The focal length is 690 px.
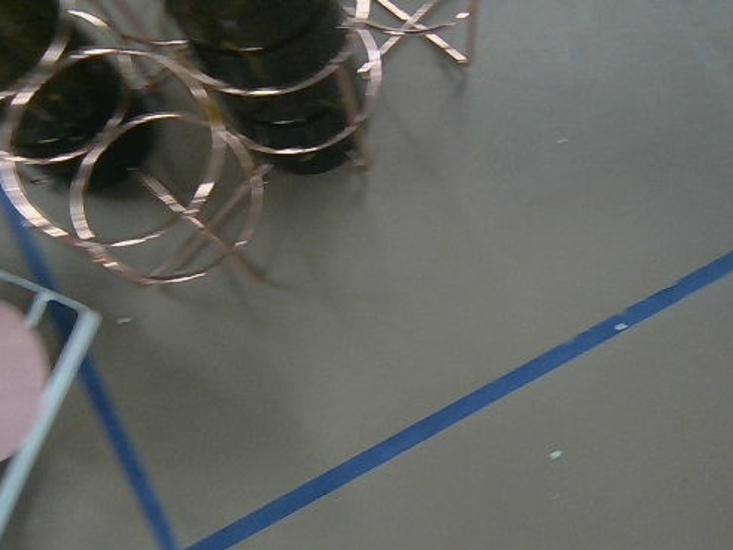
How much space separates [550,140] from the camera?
1.345ft

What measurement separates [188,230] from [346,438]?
158 mm

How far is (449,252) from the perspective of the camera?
1.324ft

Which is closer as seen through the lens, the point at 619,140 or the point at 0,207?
the point at 619,140

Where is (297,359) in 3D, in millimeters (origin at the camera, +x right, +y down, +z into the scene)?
(-40, 49, 402)

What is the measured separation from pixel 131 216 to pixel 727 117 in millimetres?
362

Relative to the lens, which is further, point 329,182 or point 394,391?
point 329,182

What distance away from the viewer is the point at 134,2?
466 millimetres

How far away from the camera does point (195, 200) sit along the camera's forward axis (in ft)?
1.410

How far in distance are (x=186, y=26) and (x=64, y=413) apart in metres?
0.238

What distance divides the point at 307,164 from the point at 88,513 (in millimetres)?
235

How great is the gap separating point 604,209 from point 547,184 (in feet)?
0.117

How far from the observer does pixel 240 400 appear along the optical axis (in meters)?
0.401

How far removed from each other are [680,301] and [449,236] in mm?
135

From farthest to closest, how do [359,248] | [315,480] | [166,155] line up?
1. [166,155]
2. [359,248]
3. [315,480]

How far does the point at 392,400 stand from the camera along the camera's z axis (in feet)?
1.277

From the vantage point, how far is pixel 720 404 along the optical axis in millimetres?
364

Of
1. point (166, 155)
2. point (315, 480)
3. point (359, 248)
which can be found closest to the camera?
point (315, 480)

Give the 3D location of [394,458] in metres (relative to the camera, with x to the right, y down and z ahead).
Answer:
(0.015, 0.102, 0.382)

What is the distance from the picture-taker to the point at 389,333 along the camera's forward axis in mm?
398

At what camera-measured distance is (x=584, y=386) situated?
37.6cm

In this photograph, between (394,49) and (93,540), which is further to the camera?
(394,49)

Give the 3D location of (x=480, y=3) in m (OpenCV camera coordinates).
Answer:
(0.072, -0.170, 0.436)
